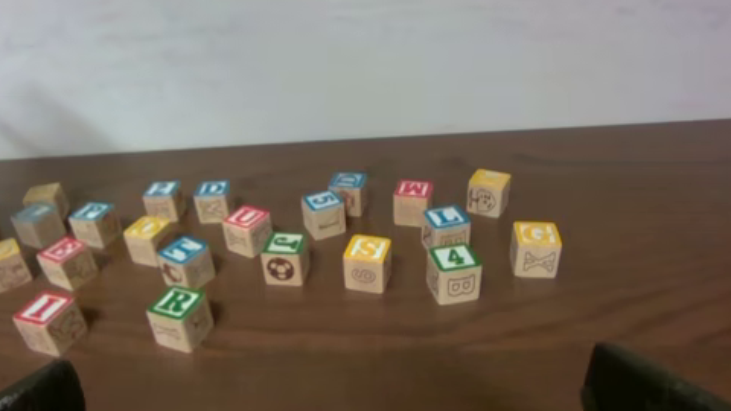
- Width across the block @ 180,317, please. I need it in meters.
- I'd estimate 0.047 m.
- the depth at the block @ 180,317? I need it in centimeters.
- Looks like 31.8 cm.
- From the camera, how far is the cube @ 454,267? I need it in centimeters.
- Its depth is about 33.8 cm.
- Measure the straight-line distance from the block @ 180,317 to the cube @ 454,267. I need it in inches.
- Approximately 7.3 in.
